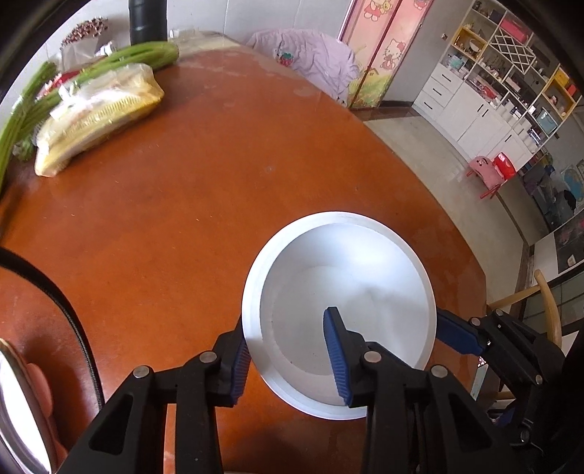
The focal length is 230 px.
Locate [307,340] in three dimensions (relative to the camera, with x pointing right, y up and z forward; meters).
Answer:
(0.009, -0.062, 0.126)

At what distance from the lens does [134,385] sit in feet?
0.169

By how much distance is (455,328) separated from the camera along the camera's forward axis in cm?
9.8

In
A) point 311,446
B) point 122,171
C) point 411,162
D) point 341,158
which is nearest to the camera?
point 311,446

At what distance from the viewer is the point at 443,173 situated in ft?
5.632

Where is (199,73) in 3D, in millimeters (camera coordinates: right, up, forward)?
(-175, 318, 327)

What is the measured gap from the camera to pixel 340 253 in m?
0.140

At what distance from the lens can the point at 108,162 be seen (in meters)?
0.196

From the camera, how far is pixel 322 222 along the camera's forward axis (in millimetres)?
119

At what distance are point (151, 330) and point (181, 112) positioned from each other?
0.276 m

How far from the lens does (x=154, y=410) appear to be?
1.96 inches

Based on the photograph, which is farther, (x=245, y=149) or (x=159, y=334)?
(x=245, y=149)

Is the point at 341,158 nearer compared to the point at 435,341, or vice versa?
the point at 435,341

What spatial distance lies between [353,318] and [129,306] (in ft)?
0.548

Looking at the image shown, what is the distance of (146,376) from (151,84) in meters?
0.353

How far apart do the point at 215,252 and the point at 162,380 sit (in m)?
0.119

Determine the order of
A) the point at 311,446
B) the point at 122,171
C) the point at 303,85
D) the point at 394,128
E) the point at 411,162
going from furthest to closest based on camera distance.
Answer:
the point at 394,128, the point at 411,162, the point at 303,85, the point at 122,171, the point at 311,446

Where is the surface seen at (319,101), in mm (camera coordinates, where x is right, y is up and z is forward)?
(44, 223, 324)

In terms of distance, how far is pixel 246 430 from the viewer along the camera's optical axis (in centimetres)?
11.4

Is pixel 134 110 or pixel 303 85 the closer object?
pixel 134 110

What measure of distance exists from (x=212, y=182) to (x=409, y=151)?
1989 mm

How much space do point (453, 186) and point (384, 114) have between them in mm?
1003

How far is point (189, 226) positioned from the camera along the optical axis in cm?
18.0
